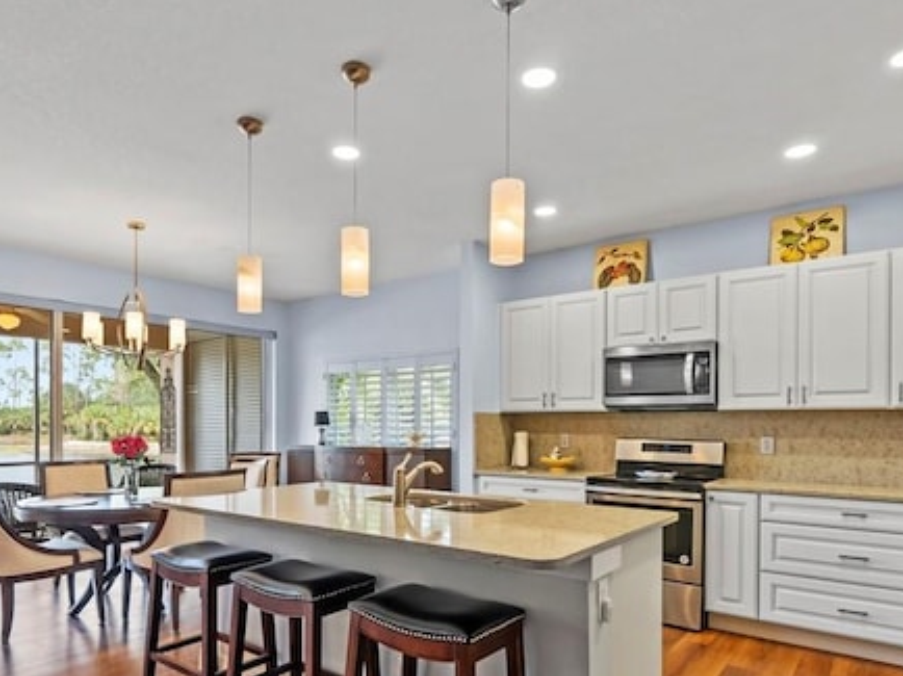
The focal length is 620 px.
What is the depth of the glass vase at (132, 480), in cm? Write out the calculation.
Edges: (131, 459), (131, 502)
Physical span ≈ 28.6 cm
Span in the image = 502 - 459 = 43 px
Depth = focal length × physical span / span in the image = 620 × 28.6 / 43 = 412.4 cm
